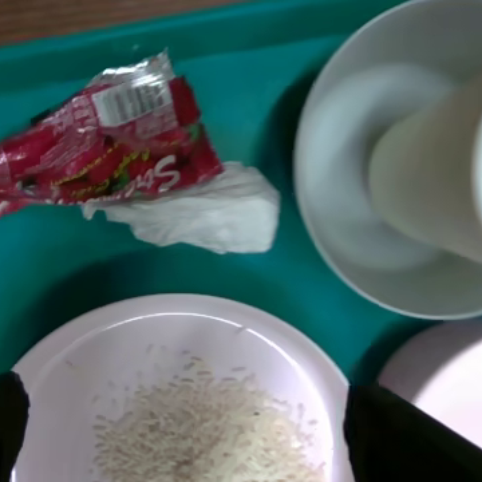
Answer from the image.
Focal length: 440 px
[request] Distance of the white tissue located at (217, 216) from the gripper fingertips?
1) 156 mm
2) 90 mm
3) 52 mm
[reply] 2
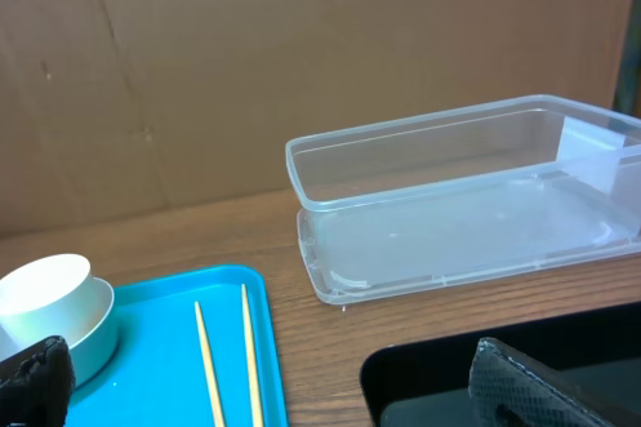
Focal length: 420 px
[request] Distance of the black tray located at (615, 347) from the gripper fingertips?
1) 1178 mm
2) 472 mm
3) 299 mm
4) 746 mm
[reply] 3
